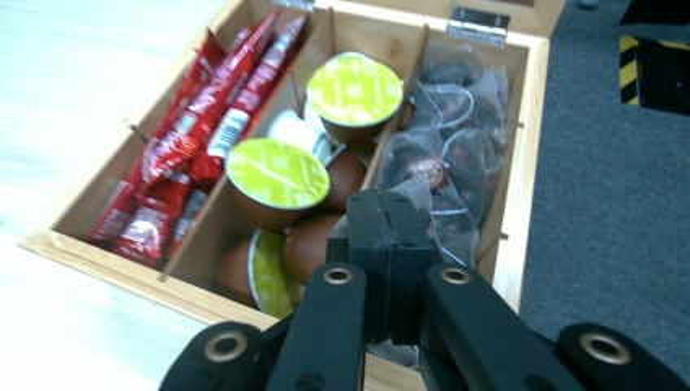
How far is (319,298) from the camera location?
0.067 meters

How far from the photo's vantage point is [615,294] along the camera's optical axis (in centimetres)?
81.1

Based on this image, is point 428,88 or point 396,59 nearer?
point 428,88

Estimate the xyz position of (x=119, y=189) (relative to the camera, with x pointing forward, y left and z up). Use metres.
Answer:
(0.200, 0.128, 0.003)

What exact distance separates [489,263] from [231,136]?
0.150 metres

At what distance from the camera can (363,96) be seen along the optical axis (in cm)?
19.5

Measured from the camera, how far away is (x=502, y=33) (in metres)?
0.233

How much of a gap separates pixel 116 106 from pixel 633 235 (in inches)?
43.30

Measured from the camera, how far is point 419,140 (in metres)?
0.211

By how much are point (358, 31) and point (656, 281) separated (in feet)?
3.167

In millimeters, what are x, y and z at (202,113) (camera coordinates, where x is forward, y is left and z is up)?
(205, 82, 48)

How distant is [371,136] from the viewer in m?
0.199

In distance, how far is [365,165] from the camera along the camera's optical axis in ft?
0.706

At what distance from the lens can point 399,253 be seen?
0.263 feet

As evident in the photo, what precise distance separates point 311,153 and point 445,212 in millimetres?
86

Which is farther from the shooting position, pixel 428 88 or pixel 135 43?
pixel 135 43

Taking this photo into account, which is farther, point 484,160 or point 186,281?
point 484,160
